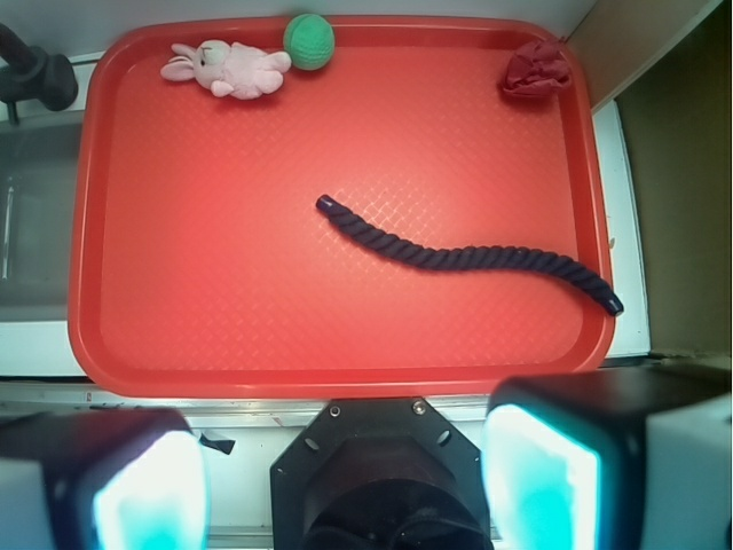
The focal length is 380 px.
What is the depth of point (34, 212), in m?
0.30
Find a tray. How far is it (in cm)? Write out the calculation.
Pixel: (230, 264)
Edges: (76, 207), (603, 207)
Size in the image = 603 - 76 = 527 px
Physical size ≈ 41.0 cm
Depth = focal length * physical size / size in the image = 380 * 41.0 / 527 = 29.6 cm
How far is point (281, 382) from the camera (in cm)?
27.2
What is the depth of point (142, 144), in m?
0.29
